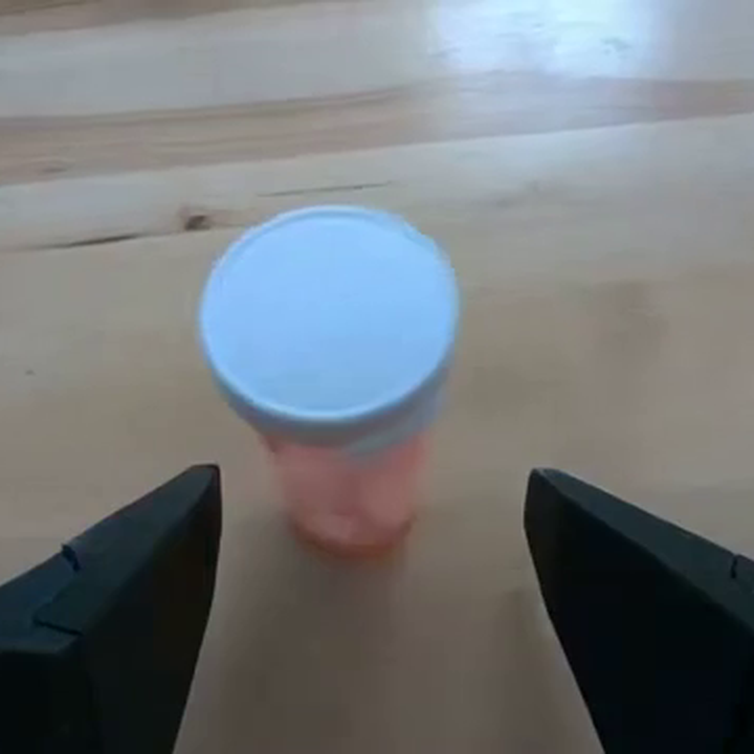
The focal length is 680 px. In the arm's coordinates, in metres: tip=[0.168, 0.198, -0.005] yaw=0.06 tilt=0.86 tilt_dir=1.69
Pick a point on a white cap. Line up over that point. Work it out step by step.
White cap: pixel (331, 300)
Where the gripper would land: (387, 500)
Error right in the picture ≈ -0.006 m
Error up in the picture ≈ 0.006 m
Picture right, in the arm's axes = (cos(yaw), sin(yaw)) = (cos(0.06), sin(0.06)) = (0.998, 0.060)
Picture up, in the arm's axes = (-sin(yaw), cos(yaw)) = (-0.060, 0.998)
Move = error right · picture right + error up · picture up = -0.006 · (0.998, 0.060) + 0.006 · (-0.060, 0.998) = (-0.006, 0.006) m
Target = tip + move = (0.168, 0.198) + (-0.006, 0.006) = (0.162, 0.204) m
Distance to move = √((-0.006)² + 0.006²) = 0.008 m
Already lined up (within 0.02 m)? 0.008 < 0.02, so yes
